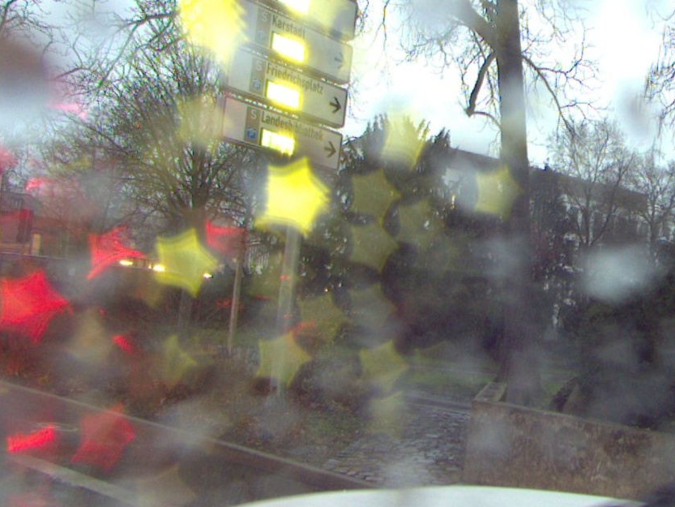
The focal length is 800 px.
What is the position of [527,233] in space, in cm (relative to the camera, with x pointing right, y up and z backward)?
(437, 48, -1802)

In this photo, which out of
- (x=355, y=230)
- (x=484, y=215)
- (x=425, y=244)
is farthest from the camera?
(x=484, y=215)

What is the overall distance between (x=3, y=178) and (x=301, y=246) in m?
14.4

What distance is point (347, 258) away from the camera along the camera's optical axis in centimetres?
3294

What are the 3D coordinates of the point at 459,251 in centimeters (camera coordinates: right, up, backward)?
(534, 9, -3472)

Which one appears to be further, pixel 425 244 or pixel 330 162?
pixel 425 244

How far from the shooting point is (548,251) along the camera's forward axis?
3849 cm

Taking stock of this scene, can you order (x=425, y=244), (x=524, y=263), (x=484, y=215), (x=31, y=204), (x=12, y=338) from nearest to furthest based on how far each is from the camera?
(x=12, y=338), (x=31, y=204), (x=524, y=263), (x=425, y=244), (x=484, y=215)

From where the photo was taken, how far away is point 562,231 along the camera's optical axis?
40580 millimetres

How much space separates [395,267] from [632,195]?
2025cm

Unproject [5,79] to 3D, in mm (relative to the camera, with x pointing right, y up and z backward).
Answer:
(-5621, 2857, -15783)

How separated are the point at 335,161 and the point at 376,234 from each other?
2183 centimetres

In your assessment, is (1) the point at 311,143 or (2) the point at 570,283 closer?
(1) the point at 311,143

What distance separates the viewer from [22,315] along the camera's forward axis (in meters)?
14.5

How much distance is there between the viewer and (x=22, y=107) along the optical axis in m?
15.9

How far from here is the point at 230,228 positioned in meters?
39.8

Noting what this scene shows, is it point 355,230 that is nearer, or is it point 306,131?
point 306,131

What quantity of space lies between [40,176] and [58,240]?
114 cm

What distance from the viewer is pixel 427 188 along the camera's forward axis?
3401 centimetres

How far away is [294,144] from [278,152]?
232mm

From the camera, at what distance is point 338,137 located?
35.8ft

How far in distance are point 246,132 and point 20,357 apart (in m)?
5.22

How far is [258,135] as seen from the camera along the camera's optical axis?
10151 millimetres
